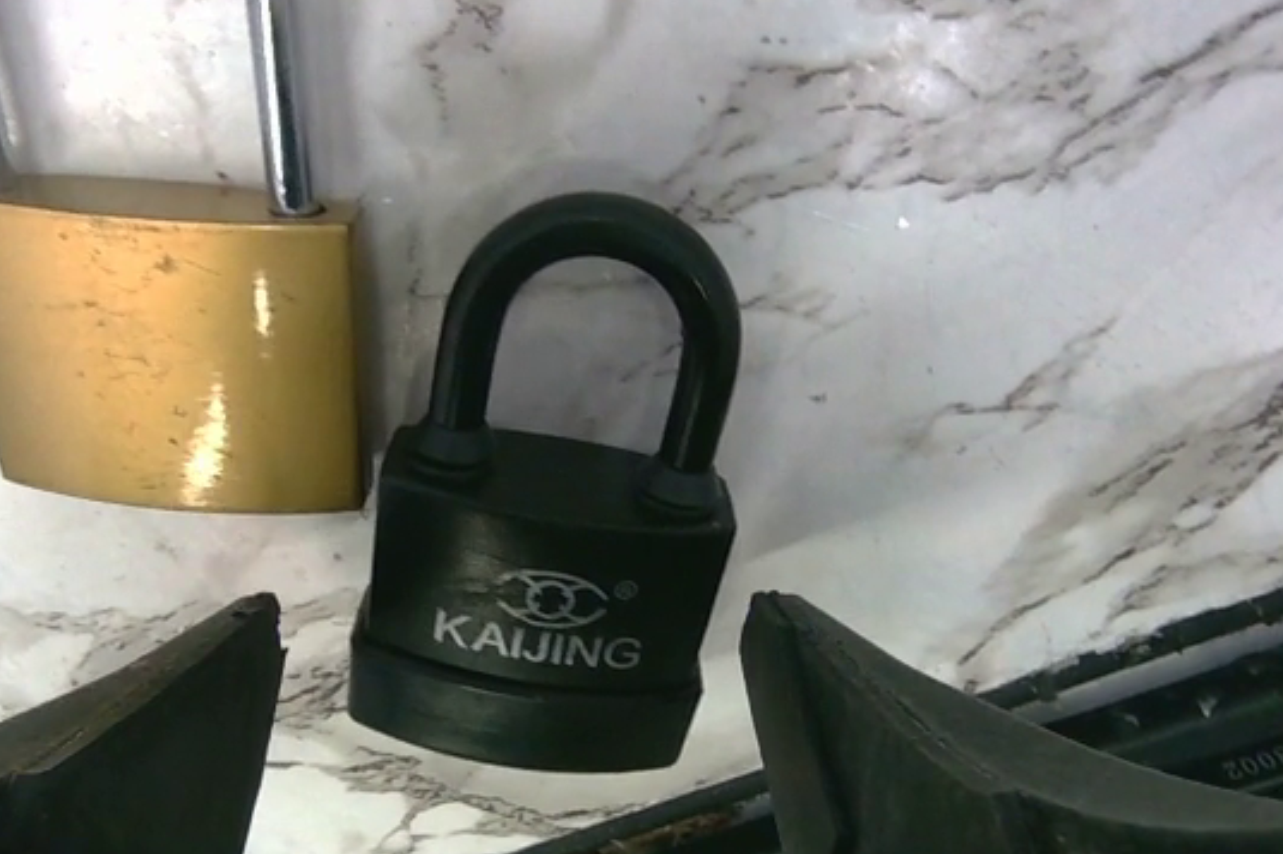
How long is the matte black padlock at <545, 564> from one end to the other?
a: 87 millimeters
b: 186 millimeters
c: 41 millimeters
a: 87 millimeters
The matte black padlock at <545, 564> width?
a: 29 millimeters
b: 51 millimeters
b: 51 millimeters
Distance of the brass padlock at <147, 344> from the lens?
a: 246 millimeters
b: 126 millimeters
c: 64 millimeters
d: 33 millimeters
b: 126 millimeters
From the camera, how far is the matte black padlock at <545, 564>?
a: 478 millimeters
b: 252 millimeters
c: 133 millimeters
c: 133 millimeters
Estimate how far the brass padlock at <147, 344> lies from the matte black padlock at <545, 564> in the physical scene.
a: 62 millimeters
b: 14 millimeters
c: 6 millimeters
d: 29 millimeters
a: 62 millimeters
